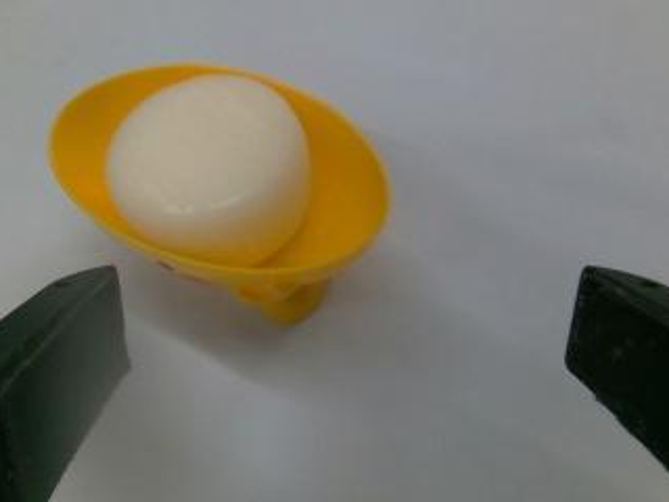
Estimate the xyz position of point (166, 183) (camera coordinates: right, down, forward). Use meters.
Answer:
(-0.050, -0.020, 0.132)

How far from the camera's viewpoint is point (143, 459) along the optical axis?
0.156 m

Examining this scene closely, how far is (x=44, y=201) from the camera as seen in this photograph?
0.214 meters

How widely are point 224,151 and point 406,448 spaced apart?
0.371ft

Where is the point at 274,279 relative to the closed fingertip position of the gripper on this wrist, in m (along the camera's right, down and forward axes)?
(-0.018, 0.002, 0.018)

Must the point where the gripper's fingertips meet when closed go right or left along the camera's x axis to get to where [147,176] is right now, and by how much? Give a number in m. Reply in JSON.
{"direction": "left", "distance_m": 0.057}

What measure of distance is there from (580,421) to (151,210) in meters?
0.152

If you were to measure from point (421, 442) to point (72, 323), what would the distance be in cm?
12.1

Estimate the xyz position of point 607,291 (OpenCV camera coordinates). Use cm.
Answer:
(4.7, 0.7, 8.2)

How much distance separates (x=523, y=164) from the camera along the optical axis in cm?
20.5

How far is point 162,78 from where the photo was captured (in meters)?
0.170

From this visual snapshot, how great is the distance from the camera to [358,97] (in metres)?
0.230

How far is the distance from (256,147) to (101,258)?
107mm

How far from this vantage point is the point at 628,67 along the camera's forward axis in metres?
0.225

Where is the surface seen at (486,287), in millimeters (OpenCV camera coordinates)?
(58, 14, 179)

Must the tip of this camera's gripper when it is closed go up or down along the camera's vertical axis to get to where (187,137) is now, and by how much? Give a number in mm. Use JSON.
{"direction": "up", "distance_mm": 42}

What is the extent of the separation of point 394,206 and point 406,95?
0.213 feet

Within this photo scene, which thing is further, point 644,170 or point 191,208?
point 644,170

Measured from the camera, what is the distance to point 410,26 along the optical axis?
25.1 cm

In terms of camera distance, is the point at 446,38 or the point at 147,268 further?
the point at 446,38

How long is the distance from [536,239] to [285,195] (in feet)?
0.353

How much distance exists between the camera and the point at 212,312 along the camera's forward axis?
0.182 metres

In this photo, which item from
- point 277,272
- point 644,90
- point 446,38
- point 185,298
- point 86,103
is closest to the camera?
point 277,272

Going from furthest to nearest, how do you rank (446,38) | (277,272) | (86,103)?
(446,38) → (86,103) → (277,272)

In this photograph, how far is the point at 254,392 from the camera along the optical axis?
16.5cm

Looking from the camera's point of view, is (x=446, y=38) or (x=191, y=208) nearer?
(x=191, y=208)

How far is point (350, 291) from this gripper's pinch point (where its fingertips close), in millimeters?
70
